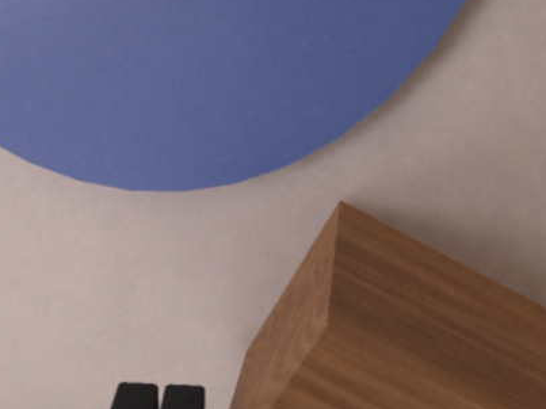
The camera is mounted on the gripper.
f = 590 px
- Can you estimate how far the surface at [354, 27] is from the surface at [115, 248]?
A. 8 cm
B. 13 cm
C. 3 cm
D. 5 cm
- D
- What's the spatial distance between the surface at [525, 27] and the surface at [354, 222]?
A. 3 cm
B. 2 cm
- A
- the surface at [115, 248] vs the surface at [354, 27], which is further away
A. the surface at [354, 27]
B. the surface at [115, 248]
- B
- Determine whether the surface at [385, 22] is positioned at a distance of less than 12 cm from the camera.
A. No
B. Yes
- B
- The surface at [228, 113]: less than 4 cm from camera?
A. Yes
B. No
- B
- depth of the surface at [492, 11]
A. 12 cm
B. 18 cm
C. 8 cm
D. 28 cm
- C
- Can you tell how far the surface at [354, 222] is from the camera?
A. 5 cm
B. 3 cm
C. 14 cm
D. 8 cm
- D
- Camera-to-surface at [525, 27] range?
A. 8 cm
B. 11 cm
- A
